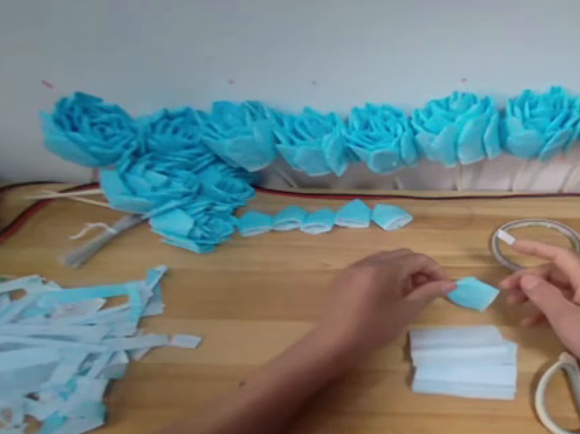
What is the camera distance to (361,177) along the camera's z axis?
498 millimetres

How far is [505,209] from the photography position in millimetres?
424

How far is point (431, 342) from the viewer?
30.2 cm

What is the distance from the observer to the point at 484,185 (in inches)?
17.58

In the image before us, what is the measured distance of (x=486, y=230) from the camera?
40.4cm

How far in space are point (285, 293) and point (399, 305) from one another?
0.430 ft

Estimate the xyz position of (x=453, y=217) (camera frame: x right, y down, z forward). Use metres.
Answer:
(0.159, -0.006, 0.428)

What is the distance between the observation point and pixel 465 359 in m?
0.279

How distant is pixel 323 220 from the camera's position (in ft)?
1.486

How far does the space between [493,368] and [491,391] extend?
0.076 feet

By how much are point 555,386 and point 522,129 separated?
0.883 ft

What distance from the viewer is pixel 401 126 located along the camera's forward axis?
387 mm

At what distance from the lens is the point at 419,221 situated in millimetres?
432

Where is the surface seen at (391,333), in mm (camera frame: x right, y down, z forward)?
(64, 103, 286)

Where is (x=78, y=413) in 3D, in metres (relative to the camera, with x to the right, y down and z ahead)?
(-0.154, 0.192, 0.348)

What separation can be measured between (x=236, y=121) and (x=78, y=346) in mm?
267
